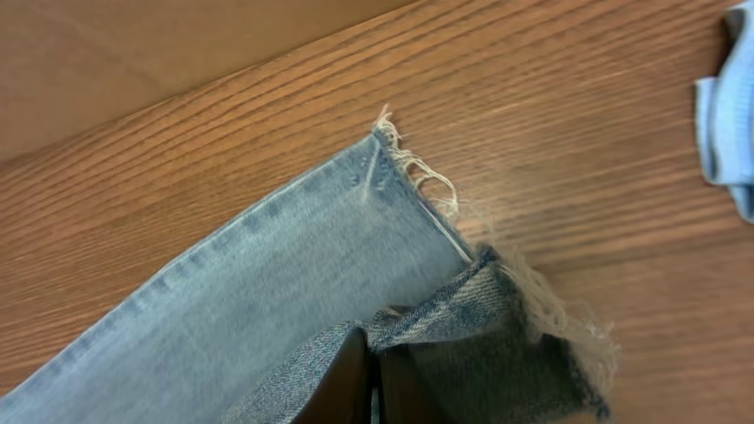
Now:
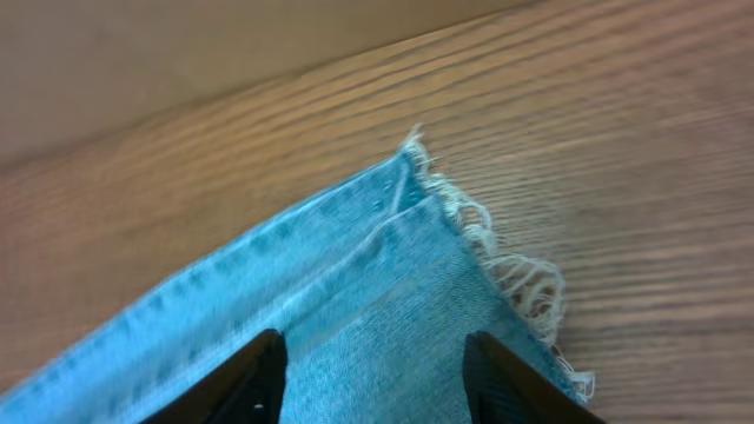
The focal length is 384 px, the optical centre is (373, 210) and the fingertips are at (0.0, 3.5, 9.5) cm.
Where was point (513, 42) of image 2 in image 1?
[450, 21]
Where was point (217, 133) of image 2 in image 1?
[189, 125]
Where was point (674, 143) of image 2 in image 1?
[590, 101]
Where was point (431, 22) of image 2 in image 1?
[377, 7]
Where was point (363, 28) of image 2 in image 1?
[313, 18]
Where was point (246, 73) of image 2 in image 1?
[210, 67]
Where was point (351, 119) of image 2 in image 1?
[310, 102]
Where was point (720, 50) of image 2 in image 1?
[626, 17]
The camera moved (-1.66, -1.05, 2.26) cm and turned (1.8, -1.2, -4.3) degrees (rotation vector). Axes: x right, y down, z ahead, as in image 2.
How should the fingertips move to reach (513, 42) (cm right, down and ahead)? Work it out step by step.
In image 1: (450, 21)
Lens distortion: small
With the camera's turn undone = (450, 21) rotated by (-1.8, 1.2, 4.3) degrees = (471, 41)
Parallax in x = 471 - 513 = -42 px
Pixels from centre = 471 - 373 = 98 px
Depth = (focal length × move right - pixels from centre × move ahead) / parallax = (384 × (-1.66) - 98 × 2.26) / (-42) = (-637.44 - 221.48) / (-42) = -858.92 / (-42) = 20.5 cm
Right of the camera = (x - centre x) × depth / focal length = (513 - 373) × 20.5 / 384 = 7.5 cm
Down from the camera = (y - centre y) × depth / focal length = (42 - 210) × 20.5 / 384 = -9.0 cm
Offset = (right, down, depth) - fingertips = (7.5, -9.0, 20.5) - (0.0, 3.5, 9.5) = (7.5, -12.5, 11.0) cm
Would closing now pinch that exact spot? no
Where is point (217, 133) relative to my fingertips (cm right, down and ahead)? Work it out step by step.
In image 1: (189, 125)
Lens distortion: small
With the camera's turn undone = (189, 125) rotated by (-1.8, 1.2, 4.3) degrees = (206, 125)
Parallax in x = 206 - 217 = -11 px
Pixels from centre = 206 - 373 = -167 px
Depth = (focal length × move right - pixels from centre × move ahead) / parallax = (384 × (-1.66) - (-167) × 2.26) / (-11) = (-637.44 - (-377.42)) / (-11) = -260.02 / (-11) = 23.6 cm
Right of the camera = (x - centre x) × depth / focal length = (217 - 373) × 23.6 / 384 = -9.6 cm
Down from the camera = (y - centre y) × depth / focal length = (133 - 210) × 23.6 / 384 = -4.7 cm
Offset = (right, down, depth) - fingertips = (-9.6, -4.7, 23.6) - (0.0, 3.5, 9.5) = (-9.6, -8.2, 14.1) cm
Would closing now pinch that exact spot? no
